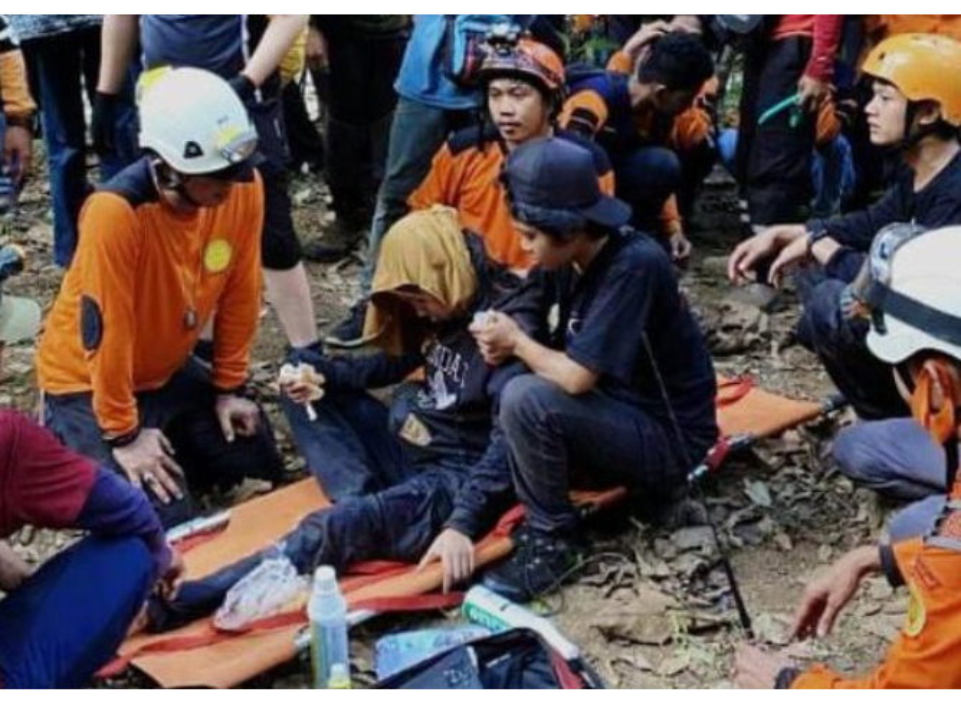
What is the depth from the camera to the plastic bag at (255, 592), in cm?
427.3
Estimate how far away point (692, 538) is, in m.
4.60
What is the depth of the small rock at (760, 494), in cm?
486.7
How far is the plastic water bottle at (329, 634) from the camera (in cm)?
386.1
